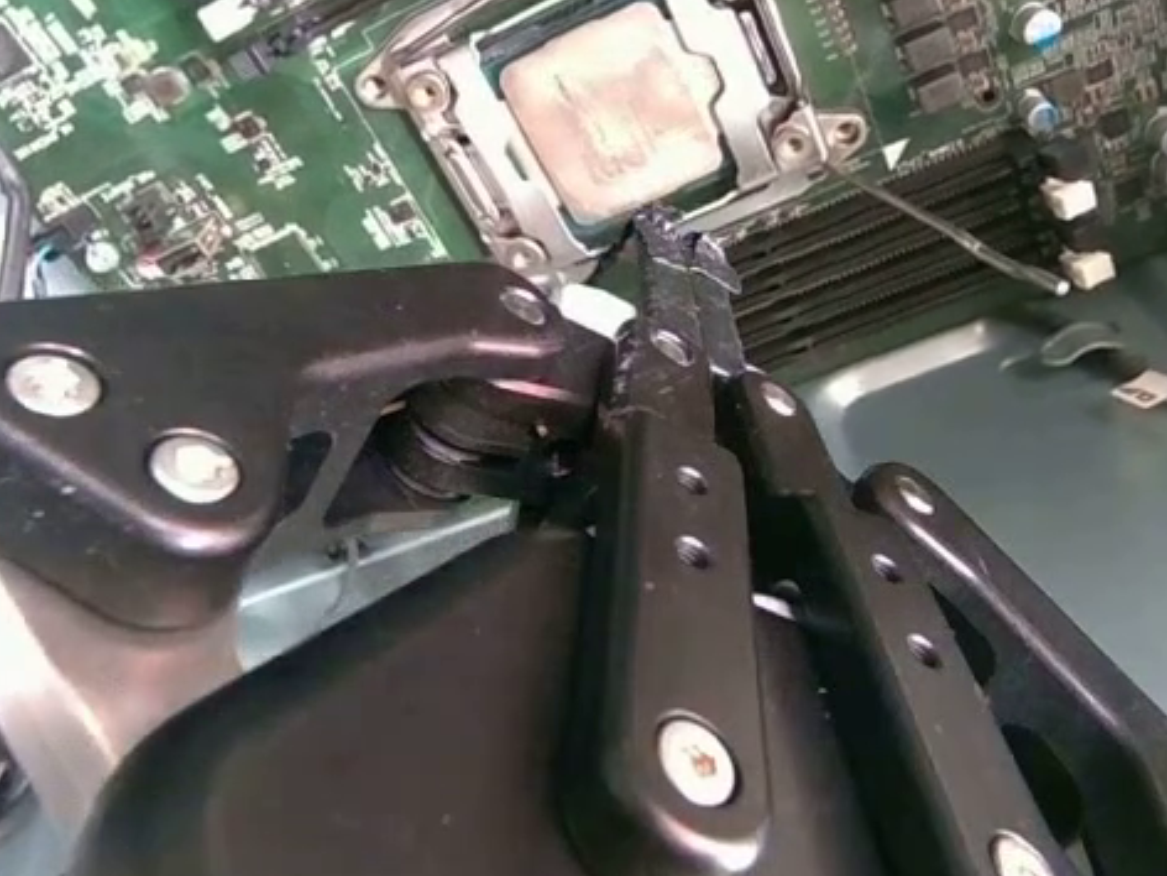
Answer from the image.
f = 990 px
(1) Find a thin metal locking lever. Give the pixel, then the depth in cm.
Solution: (980, 248), 23.8cm
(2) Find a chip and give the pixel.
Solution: (611, 117)
